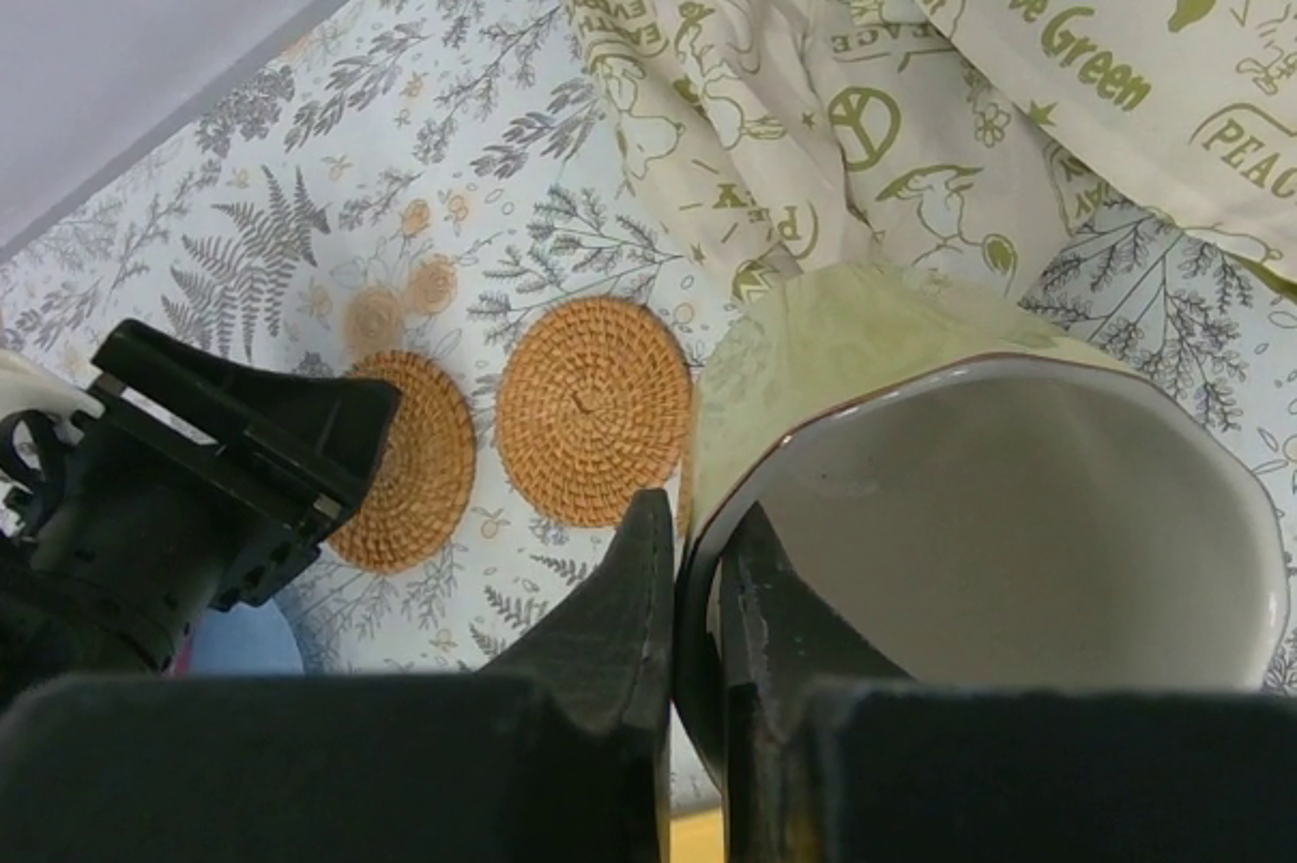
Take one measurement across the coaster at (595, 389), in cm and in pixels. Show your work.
Real span: about 9.9 cm
Edge pixels: (593, 299), (593, 527)
Span in pixels = 527 - 299 = 228 px
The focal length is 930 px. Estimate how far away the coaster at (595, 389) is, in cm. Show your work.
Depth = focal length * real span / span in pixels = 930 * 9.9 / 228 = 40.4 cm
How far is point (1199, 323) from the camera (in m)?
0.313
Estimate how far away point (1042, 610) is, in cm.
16.1
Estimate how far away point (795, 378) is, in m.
0.132
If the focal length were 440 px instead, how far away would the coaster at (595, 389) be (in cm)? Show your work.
Depth = focal length * real span / span in pixels = 440 * 9.9 / 228 = 19.1 cm
